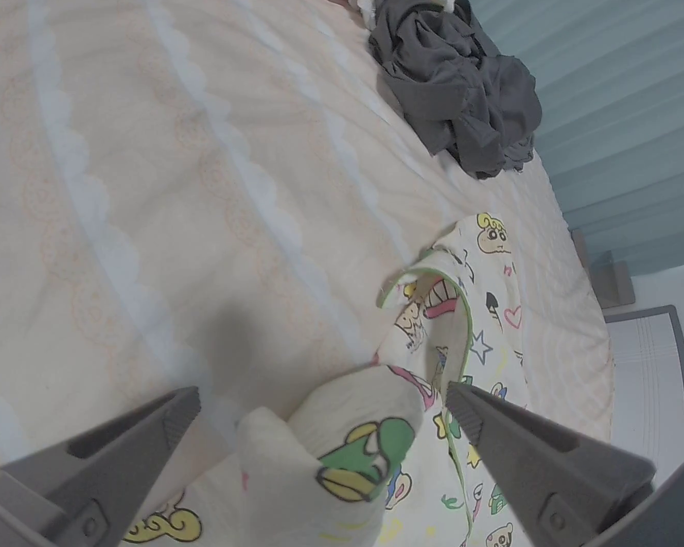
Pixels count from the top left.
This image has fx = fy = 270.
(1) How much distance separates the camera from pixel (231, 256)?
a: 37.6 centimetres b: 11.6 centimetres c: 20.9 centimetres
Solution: b
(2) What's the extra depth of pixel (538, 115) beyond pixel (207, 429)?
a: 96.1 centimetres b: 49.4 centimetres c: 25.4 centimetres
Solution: c
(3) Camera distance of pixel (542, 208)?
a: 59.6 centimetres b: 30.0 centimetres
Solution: a
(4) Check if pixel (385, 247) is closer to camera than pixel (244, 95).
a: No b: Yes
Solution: a
